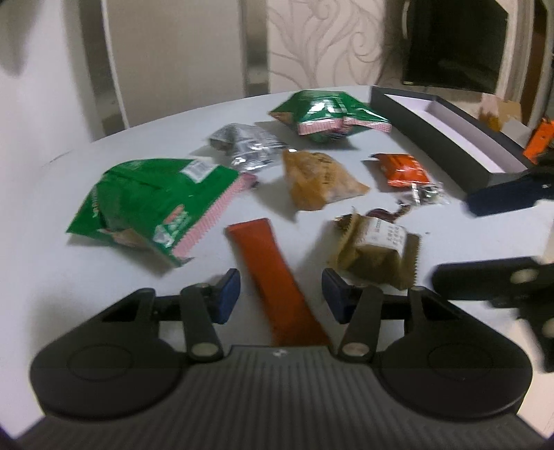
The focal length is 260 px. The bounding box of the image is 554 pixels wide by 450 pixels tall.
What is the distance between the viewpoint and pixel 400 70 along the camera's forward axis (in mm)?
720

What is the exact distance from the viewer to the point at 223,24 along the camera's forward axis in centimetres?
40.6

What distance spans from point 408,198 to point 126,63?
527 mm

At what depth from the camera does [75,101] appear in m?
0.381

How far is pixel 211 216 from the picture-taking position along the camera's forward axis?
0.573ft

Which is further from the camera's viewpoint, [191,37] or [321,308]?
[191,37]

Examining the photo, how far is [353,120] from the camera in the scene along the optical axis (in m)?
0.259

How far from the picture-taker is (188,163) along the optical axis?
17.7 cm

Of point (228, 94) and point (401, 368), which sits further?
point (228, 94)

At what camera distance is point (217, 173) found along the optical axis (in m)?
0.186

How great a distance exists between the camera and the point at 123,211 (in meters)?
0.139

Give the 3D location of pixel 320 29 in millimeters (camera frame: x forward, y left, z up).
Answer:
(538, -102, 480)

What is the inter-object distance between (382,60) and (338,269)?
78.8 centimetres

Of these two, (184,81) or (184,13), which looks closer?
(184,13)

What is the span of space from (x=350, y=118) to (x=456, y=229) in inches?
6.29

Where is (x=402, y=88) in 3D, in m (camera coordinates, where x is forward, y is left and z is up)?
(0.771, -0.435, 0.452)

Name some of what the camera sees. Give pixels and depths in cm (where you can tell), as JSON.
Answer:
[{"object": "silver pack", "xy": [246, 145], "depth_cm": 24.6}, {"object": "long red-orange stick pack", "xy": [273, 273], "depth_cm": 16.4}, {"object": "white table", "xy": [45, 262]}]

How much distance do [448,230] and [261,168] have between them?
198mm
